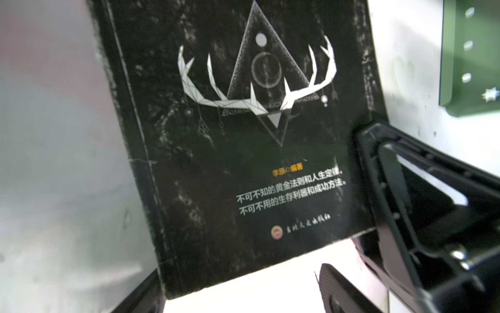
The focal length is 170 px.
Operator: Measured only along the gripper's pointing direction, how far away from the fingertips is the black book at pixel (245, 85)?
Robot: Roughly 1.4 in.
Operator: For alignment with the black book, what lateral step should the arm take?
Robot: Roughly 0.1 in to the right for the black book.
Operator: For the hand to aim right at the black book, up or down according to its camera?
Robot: Camera frame says up.
